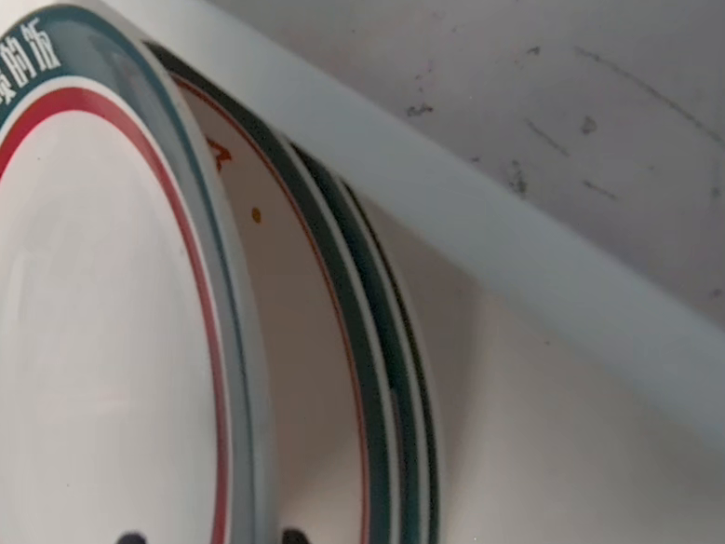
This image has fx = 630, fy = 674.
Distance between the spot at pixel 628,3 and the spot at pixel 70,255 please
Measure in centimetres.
13.9 centimetres.
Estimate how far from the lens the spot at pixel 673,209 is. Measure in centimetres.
12.4 centimetres.
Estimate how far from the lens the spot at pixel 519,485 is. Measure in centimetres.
13.6 centimetres.
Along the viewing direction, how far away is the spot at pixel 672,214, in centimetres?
12.5 centimetres.
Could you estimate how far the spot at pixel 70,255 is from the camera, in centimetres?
16.3 centimetres.
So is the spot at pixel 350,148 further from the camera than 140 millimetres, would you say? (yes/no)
No.
